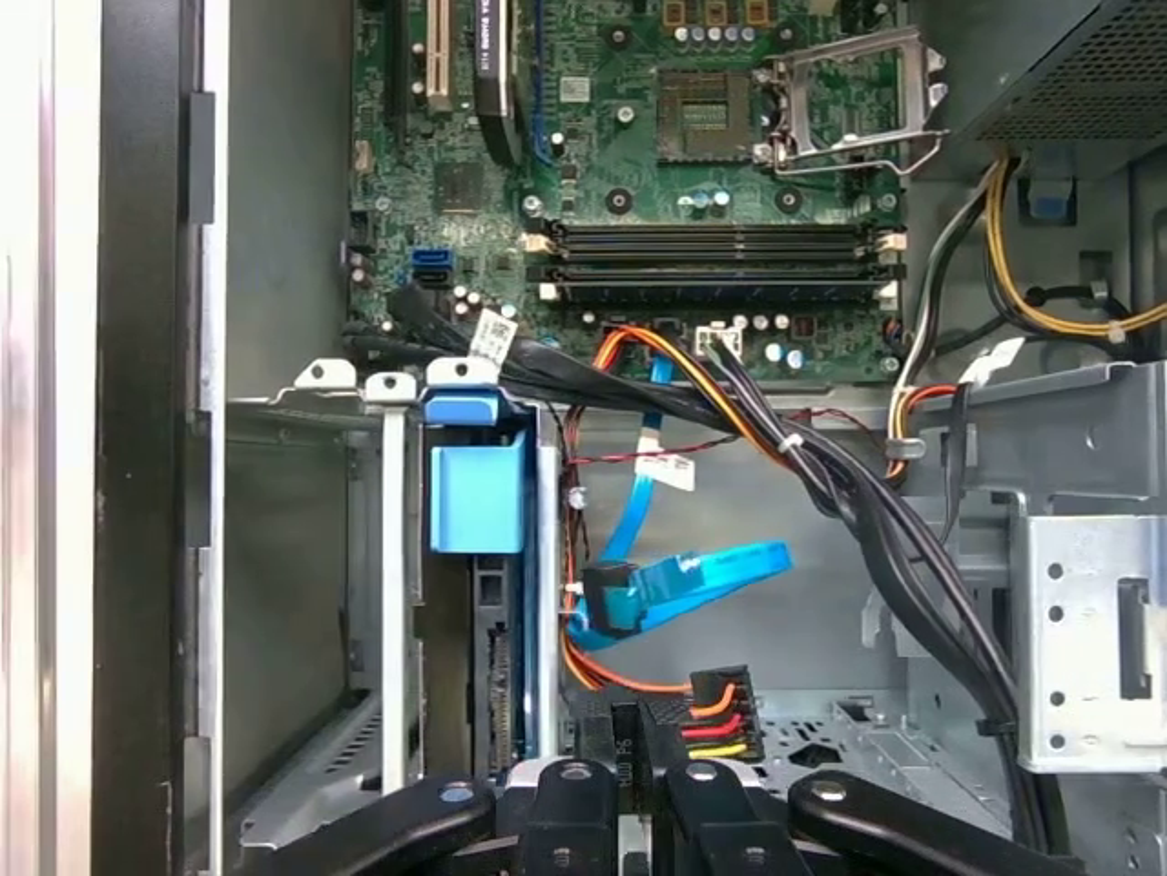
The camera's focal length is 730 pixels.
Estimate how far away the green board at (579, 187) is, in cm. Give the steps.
Physical size ≈ 24.3 cm
Edge pixels: (352, 185), (899, 192)
Size in pixels = √((899 − 352)² + (192 − 185)²) = 547 px
Depth = focal length × physical size / size in pixels = 730 × 24.3 / 547 = 32.4 cm
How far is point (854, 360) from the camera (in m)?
0.317
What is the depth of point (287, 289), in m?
0.251
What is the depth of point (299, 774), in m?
0.221
